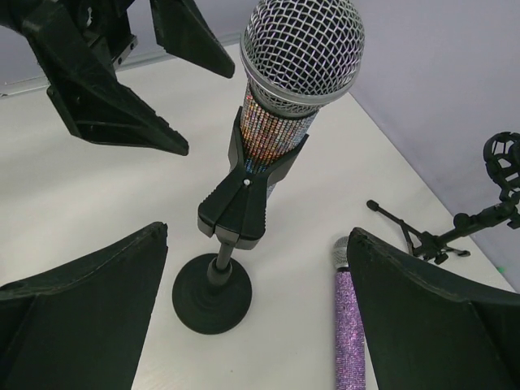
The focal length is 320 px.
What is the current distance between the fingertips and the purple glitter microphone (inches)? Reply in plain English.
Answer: The fingertips are 13.5 inches from the purple glitter microphone.
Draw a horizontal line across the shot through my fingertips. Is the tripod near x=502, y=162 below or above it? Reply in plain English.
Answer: The tripod near x=502, y=162 appears above the fingertips in the shot.
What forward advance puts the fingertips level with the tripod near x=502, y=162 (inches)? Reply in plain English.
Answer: Roughly 8.4 inches.
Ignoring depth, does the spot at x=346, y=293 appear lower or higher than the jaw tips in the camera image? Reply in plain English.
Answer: In the camera image, the spot at x=346, y=293 appears lower than the jaw tips.
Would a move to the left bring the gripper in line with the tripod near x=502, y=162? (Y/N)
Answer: N.
